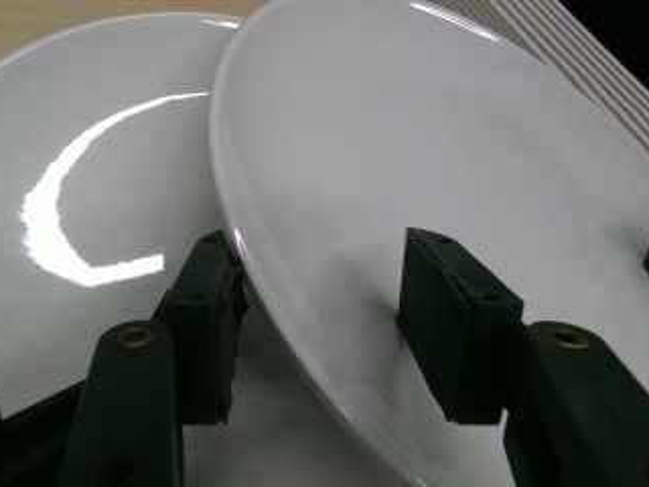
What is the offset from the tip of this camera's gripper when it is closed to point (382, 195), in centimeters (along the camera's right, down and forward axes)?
(1.7, -2.2, 2.3)

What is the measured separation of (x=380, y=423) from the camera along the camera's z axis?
0.086 m

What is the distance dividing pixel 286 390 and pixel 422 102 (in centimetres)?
13.1

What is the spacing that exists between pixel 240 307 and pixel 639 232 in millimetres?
186

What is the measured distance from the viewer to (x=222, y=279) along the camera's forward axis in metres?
0.078

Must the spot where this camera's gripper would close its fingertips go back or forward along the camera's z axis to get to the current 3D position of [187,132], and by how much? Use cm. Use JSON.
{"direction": "forward", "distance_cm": 2.5}

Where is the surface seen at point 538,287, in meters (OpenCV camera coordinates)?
(0.077, 0.016, 0.165)

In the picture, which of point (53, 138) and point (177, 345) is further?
point (53, 138)

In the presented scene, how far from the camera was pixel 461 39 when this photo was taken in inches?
7.60

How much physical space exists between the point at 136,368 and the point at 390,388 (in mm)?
53

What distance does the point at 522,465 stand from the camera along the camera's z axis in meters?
0.068

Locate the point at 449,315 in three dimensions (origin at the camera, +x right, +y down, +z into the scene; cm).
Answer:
(2.1, 1.3, 7.8)

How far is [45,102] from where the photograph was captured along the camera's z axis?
0.364 ft

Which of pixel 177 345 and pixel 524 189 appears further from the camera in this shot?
pixel 524 189

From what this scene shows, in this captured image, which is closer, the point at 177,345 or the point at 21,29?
the point at 177,345

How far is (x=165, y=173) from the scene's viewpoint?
5.20 inches

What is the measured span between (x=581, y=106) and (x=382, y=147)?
0.115 metres

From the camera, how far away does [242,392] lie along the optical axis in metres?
0.091

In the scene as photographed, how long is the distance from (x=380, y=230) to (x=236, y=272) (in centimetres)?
5.2

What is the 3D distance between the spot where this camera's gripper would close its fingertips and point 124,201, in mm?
61

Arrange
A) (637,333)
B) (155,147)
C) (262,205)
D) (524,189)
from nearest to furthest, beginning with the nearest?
1. (262,205)
2. (155,147)
3. (637,333)
4. (524,189)

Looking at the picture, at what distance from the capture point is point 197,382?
0.071 m

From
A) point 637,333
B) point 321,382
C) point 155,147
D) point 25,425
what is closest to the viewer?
point 25,425

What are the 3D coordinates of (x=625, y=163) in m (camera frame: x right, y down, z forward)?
(0.133, -0.036, 0.206)

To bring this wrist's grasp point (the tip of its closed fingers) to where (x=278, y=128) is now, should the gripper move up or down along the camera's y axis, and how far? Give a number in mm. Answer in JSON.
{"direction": "up", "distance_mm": 40}

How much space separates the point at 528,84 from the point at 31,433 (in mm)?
222

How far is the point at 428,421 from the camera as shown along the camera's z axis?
0.304 ft
